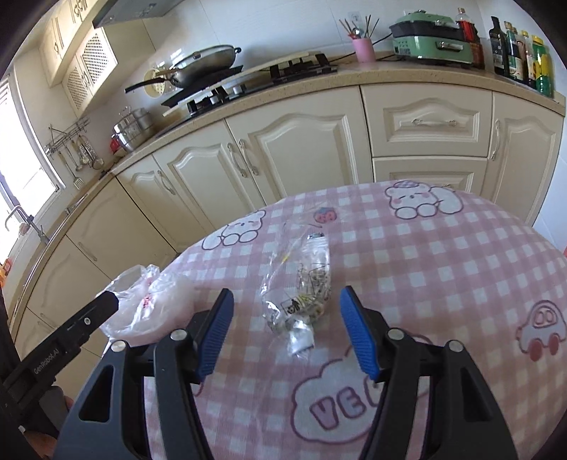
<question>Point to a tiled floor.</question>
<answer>not in frame</answer>
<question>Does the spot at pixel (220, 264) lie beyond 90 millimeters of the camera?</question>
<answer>yep</answer>
